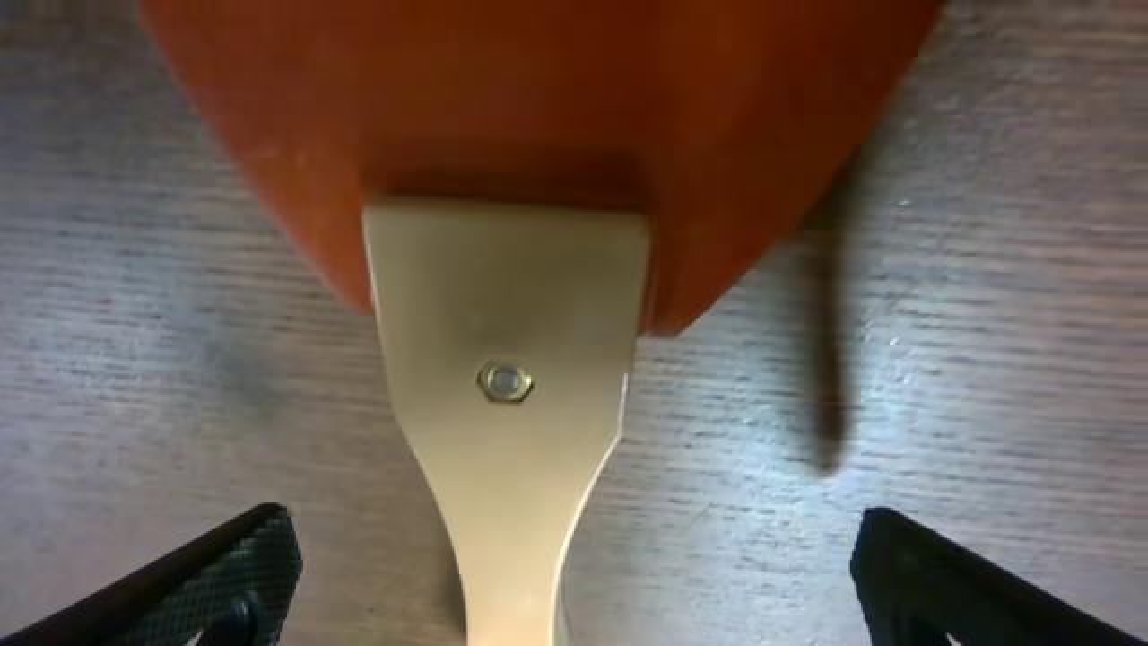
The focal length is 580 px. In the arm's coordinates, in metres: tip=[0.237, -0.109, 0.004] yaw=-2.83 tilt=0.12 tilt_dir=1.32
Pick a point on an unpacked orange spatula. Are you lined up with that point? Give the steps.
Unpacked orange spatula: at (547, 160)
Spot straight below the gripper: (567, 534)
Offset right in the image ~ -0.002 m
Offset up in the image ~ 0.059 m
Image right, in the arm's axes = (cos(yaw), sin(yaw)) = (cos(-2.83), sin(-2.83)) = (-0.952, -0.307)
Image up, in the arm's axes = (-sin(yaw), cos(yaw)) = (0.307, -0.952)
Move = offset right * image right + offset up * image up = -0.002 * (-0.952, -0.307) + 0.059 * (0.307, -0.952) = (0.020, -0.056) m
Target = tip + move = (0.237, -0.109) + (0.020, -0.056) = (0.257, -0.165) m
Length of the move = sqrt(0.020**2 + (-0.056)**2) = 0.059 m
Lined up (within 0.02 m)? 0.059 >= 0.02, so no
